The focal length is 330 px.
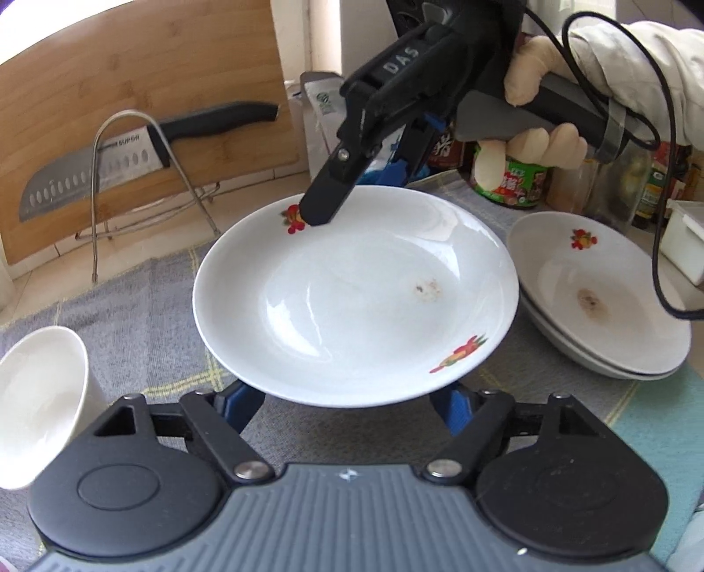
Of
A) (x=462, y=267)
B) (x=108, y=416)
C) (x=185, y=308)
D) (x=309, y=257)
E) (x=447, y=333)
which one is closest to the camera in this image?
(x=108, y=416)

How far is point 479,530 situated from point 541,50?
0.22 metres

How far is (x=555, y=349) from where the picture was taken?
0.20 metres

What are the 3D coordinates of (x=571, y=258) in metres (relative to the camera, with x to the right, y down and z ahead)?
(0.212, -0.034, 0.258)

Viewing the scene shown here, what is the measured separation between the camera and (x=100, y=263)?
287mm

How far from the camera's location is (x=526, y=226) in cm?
24.9

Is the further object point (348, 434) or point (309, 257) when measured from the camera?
point (309, 257)

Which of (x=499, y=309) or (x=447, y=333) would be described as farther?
(x=447, y=333)

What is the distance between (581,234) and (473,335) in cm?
21.4

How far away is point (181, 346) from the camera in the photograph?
0.679ft

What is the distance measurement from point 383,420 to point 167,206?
13.68 inches

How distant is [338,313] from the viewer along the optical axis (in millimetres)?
180

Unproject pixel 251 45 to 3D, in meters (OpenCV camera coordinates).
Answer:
(-0.102, -0.264, 0.262)

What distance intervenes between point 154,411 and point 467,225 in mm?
189

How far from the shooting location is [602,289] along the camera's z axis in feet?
0.76

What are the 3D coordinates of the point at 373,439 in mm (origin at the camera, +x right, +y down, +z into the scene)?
(14, 76, 160)

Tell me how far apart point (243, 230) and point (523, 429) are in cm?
18.7

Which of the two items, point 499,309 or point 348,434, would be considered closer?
point 499,309

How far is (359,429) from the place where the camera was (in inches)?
6.50

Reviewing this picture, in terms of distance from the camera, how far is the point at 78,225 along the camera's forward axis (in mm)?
242

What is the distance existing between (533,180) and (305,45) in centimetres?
38.8

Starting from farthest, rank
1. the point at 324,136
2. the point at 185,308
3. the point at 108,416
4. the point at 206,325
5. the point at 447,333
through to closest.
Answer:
1. the point at 324,136
2. the point at 185,308
3. the point at 447,333
4. the point at 206,325
5. the point at 108,416

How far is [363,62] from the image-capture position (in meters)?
0.37
